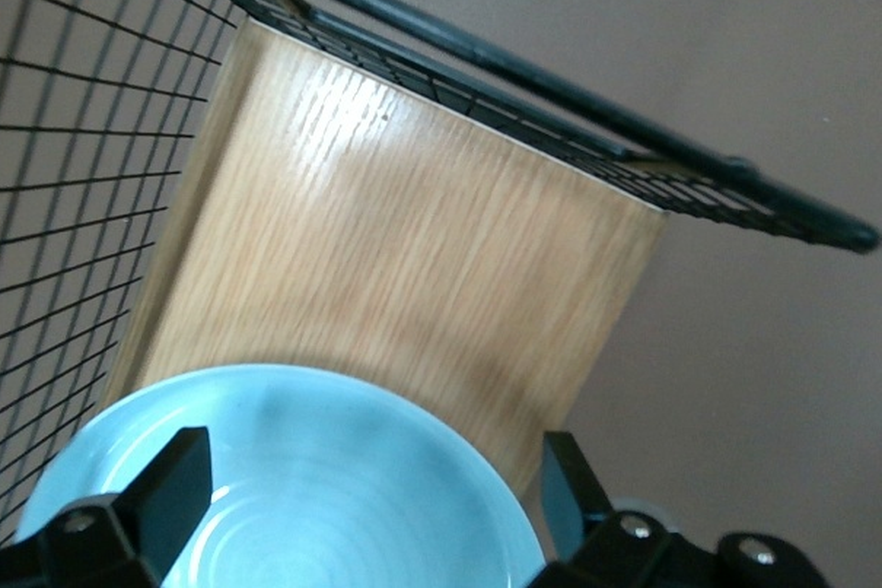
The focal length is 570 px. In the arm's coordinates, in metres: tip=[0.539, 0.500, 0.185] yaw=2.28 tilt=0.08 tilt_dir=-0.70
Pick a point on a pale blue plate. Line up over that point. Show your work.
Pale blue plate: pixel (349, 489)
Where the gripper would land: (389, 417)
Error right in the picture ≈ -0.014 m
Error up in the picture ≈ -0.027 m
Picture right, in the arm's axes = (cos(yaw), sin(yaw)) = (cos(2.28), sin(2.28)) = (-0.651, 0.759)
Picture up, in the arm's axes = (-sin(yaw), cos(yaw)) = (-0.759, -0.651)
Move = error right · picture right + error up · picture up = -0.014 · (-0.651, 0.759) + (-0.027) · (-0.759, -0.651) = (0.030, 0.007) m
Goal = tip + move = (0.539, 0.500) + (0.030, 0.007) = (0.569, 0.507) m
Length of the move = √(0.030² + 0.007²) = 0.031 m
Already lined up (within 0.02 m)? 0.031 ≥ 0.02, so no
